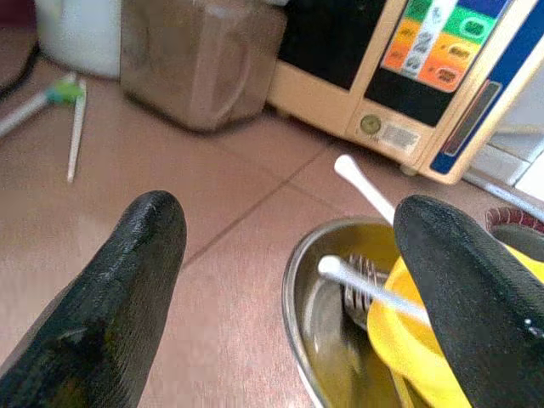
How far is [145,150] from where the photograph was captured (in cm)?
26.4

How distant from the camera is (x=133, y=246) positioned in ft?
0.24

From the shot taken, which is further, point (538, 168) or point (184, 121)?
point (538, 168)

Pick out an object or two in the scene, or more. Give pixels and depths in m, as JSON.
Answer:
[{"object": "dish", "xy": [311, 314], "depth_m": 0.188}]

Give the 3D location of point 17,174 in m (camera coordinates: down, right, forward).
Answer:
(-0.019, -0.156, 0.205)

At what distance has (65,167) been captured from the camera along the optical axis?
0.22m

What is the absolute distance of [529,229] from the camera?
385 mm

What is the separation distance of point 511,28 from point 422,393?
0.900ft

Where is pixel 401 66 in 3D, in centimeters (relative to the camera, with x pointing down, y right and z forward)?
(-12.3, 11.3, 29.7)

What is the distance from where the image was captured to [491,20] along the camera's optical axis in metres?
0.26

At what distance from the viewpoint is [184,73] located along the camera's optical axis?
0.888 feet

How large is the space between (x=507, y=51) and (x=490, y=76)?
0.066 feet

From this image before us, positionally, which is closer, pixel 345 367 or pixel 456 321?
pixel 456 321

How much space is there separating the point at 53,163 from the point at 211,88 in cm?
12.7

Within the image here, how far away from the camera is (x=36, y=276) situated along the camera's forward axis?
0.16 meters

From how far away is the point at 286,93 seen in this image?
35.2 cm

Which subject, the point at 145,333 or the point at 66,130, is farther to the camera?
the point at 66,130

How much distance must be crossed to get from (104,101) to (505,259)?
322 mm
